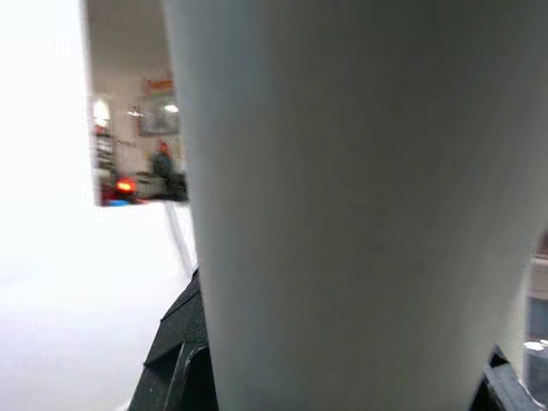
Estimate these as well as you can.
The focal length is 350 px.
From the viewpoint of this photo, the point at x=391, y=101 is 4.4 centimetres away.
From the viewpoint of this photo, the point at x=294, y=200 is 4.9 centimetres away.
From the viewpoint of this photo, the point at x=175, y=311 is 8.2 centimetres away.
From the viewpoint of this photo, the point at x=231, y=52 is 4.7 centimetres away.
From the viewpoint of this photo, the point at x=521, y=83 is 4.6 centimetres away.
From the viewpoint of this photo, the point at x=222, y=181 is 5.3 centimetres away.
